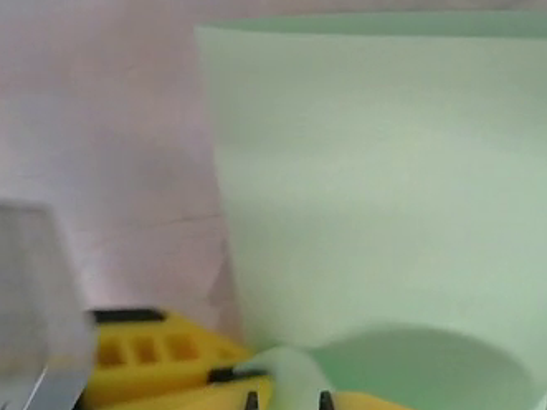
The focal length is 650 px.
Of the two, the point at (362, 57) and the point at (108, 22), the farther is the point at (108, 22).
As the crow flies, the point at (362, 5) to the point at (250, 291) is 9.6 centimeters.
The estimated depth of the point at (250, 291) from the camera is 20.6 centimeters.
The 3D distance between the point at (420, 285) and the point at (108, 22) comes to 13.3 centimeters.
